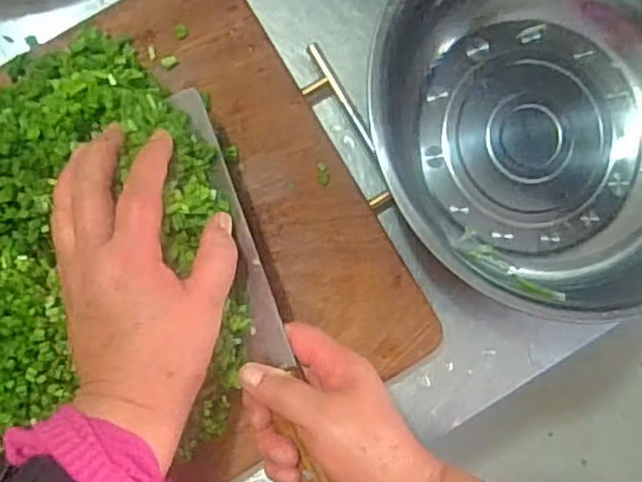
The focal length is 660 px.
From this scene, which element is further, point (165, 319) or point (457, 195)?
point (457, 195)

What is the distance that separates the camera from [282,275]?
0.478 m

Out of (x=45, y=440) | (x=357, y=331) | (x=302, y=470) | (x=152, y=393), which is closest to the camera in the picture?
(x=45, y=440)

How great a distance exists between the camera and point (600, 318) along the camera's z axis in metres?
0.426

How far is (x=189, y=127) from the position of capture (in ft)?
1.396

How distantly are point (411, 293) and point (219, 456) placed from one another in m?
0.182

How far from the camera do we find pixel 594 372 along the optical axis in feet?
4.319

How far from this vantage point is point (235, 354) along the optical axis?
1.347ft

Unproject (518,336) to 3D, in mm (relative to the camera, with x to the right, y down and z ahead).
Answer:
(157, 76, 514)

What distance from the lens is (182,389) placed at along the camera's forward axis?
0.357 metres

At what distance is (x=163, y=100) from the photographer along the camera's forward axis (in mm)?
438

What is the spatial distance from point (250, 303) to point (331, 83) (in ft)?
0.610

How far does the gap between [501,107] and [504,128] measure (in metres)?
0.017

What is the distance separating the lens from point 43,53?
0.472 meters

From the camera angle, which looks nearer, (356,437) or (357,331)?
(356,437)

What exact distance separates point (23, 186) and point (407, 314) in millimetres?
268

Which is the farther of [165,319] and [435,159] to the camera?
[435,159]

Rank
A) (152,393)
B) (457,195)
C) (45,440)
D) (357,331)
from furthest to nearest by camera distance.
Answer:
(457,195) → (357,331) → (152,393) → (45,440)

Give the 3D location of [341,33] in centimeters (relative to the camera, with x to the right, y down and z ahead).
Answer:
(1.7, -15.7, 53.1)

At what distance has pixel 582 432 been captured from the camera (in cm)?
130.1

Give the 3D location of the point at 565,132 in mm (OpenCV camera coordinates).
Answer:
(194, -84, 531)

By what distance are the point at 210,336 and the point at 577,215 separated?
315 millimetres

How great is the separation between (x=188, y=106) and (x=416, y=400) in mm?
272
